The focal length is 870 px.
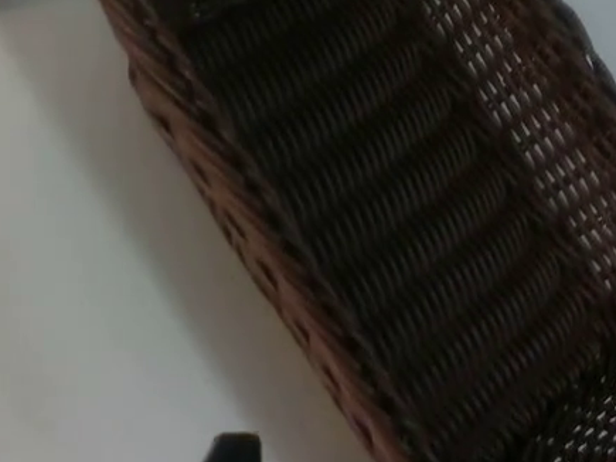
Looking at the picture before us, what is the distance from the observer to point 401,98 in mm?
413

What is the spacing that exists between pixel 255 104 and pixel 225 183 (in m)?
0.095

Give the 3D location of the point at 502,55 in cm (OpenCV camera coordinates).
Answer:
(8.9, -8.1, 40.8)

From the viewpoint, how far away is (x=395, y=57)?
0.419 meters

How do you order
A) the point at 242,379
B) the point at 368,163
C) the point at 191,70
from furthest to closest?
the point at 368,163
the point at 242,379
the point at 191,70

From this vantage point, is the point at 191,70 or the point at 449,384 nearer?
the point at 191,70

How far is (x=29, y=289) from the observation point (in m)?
0.317

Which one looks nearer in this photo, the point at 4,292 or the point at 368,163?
the point at 4,292

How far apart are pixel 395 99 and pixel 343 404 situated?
152 mm

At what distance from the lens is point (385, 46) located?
41.9cm

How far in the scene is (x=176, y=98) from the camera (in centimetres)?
29.7

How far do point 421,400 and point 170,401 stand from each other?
108 millimetres

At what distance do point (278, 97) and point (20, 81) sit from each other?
108mm

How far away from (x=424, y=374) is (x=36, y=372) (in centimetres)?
16.1

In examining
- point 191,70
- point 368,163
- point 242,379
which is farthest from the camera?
point 368,163

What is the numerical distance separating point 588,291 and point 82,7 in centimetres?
26.4

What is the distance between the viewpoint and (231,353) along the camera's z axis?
34.4cm

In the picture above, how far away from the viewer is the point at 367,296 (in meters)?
0.372

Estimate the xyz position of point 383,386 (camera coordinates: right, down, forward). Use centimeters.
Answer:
(2.4, 5.1, 28.3)

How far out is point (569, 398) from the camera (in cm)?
39.9

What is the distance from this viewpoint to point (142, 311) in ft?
1.093

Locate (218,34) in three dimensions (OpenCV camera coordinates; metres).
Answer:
(-0.039, -0.086, 0.381)

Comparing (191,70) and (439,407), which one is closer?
(191,70)
